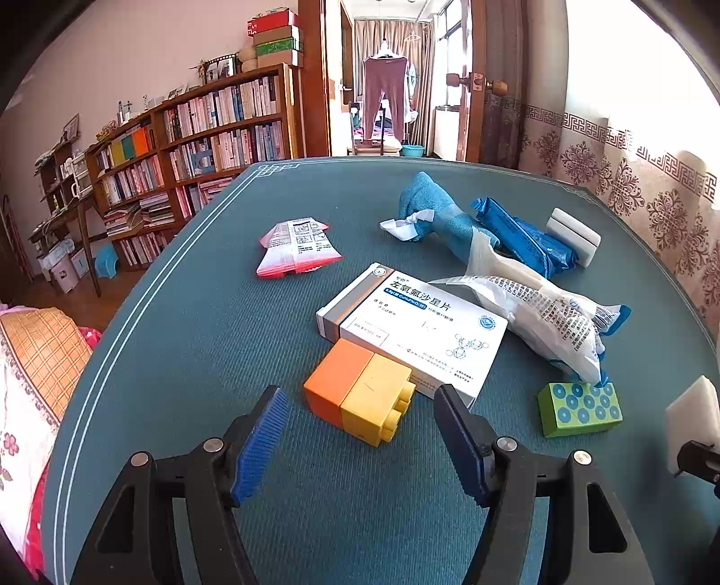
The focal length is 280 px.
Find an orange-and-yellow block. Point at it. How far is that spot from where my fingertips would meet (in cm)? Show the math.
Where the fingertips would meet: at (361, 388), depth: about 13.1 cm
Orange-and-yellow block: at (358, 390), depth: about 11.5 cm
Forward = object depth - fingertip depth = 11.5 - 13.1 = -1.6 cm
Right of the fingertips: about -0.1 cm
Down from the fingertips: about -0.3 cm
Total distance = sqrt(forward^2 + right^2 + down^2) = sqrt((-1.6)^2 + (-0.1)^2 + (-0.3)^2) = 1.6 cm
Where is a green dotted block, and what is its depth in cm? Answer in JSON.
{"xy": [571, 409], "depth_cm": 11.6}
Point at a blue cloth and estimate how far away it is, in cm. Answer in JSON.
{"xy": [451, 224], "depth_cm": 21.3}
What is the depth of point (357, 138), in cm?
268.6
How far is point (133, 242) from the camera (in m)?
1.466
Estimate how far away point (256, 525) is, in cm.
9.5
